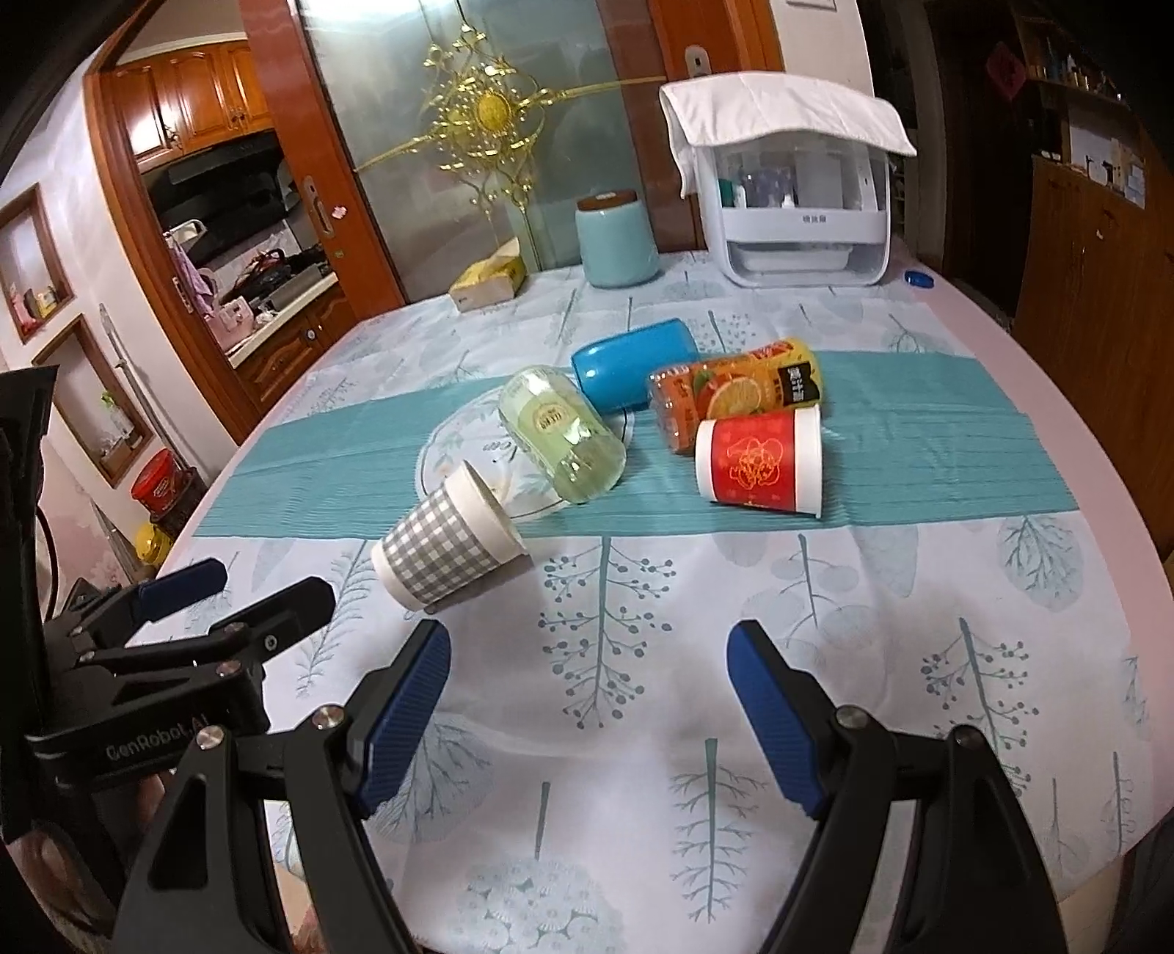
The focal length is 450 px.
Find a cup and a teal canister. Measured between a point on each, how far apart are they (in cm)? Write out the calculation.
Cup: pixel (458, 534), depth ≈ 25.3 cm
Teal canister: pixel (617, 246), depth ≈ 54.8 cm
Offset in the image plane ≈ 39.2 cm
Depth offset = 54.8 - 25.3 = 29.5 cm
Straight-line distance = sqrt(offset in the image plane^2 + depth offset^2) = sqrt(39.2^2 + 29.5^2) = 49.1 cm
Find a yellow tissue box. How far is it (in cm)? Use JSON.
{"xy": [491, 279], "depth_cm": 63.0}
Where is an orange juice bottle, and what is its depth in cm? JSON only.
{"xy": [780, 376], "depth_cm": 29.5}
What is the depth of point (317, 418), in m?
0.547
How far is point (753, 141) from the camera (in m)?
0.357
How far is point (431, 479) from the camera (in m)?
0.385
